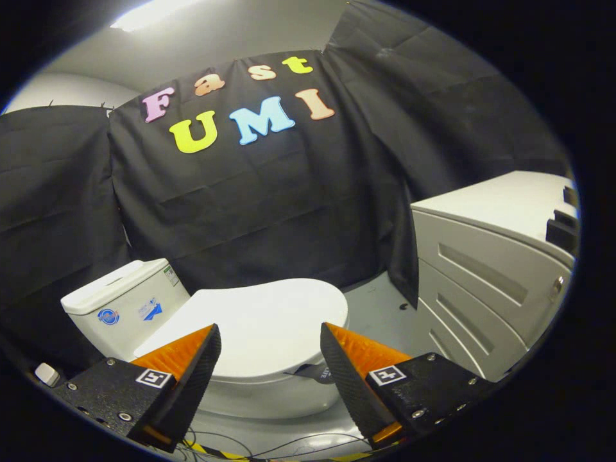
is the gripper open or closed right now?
it's open
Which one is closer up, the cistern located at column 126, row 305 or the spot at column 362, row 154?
The cistern located at column 126, row 305
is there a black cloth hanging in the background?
yes, black cloth hangs across the back.
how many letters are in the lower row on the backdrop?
three letters
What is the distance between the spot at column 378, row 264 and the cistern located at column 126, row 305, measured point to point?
About 125.8 centimetres
